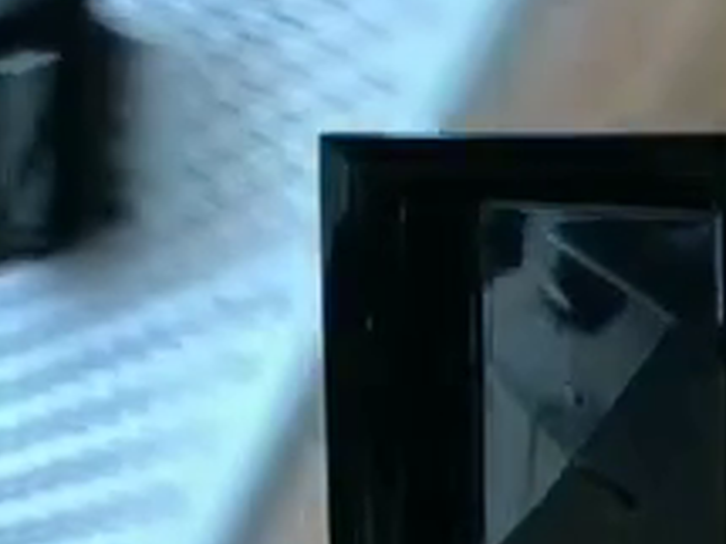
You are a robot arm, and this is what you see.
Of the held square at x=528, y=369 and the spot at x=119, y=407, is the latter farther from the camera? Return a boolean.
True
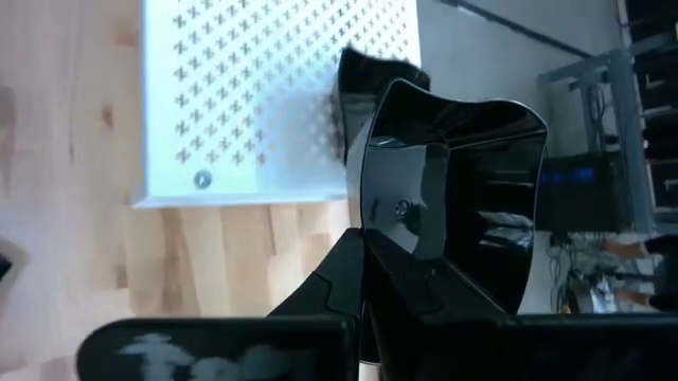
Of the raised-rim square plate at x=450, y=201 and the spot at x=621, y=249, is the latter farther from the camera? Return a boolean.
True
